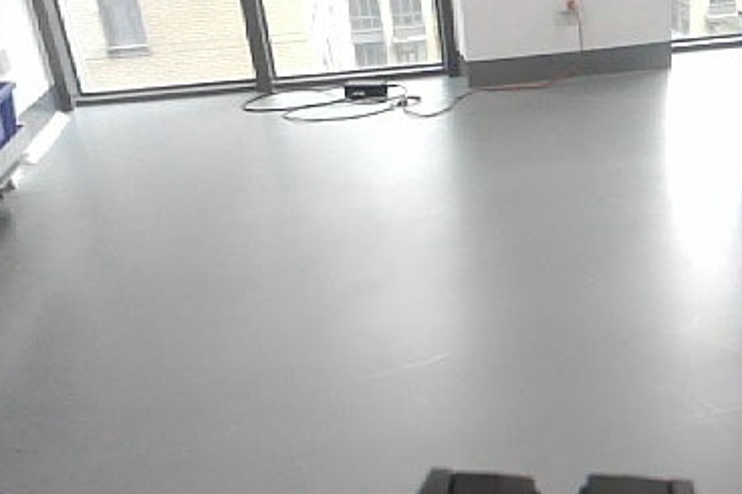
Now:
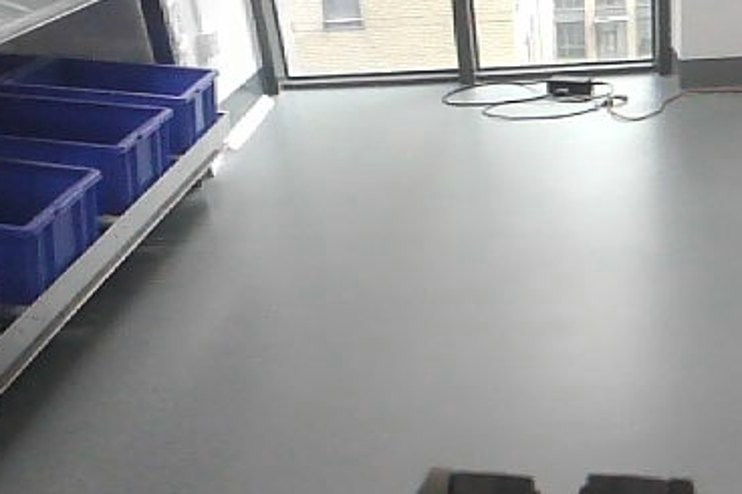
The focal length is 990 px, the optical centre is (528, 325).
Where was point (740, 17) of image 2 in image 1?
[508, 17]
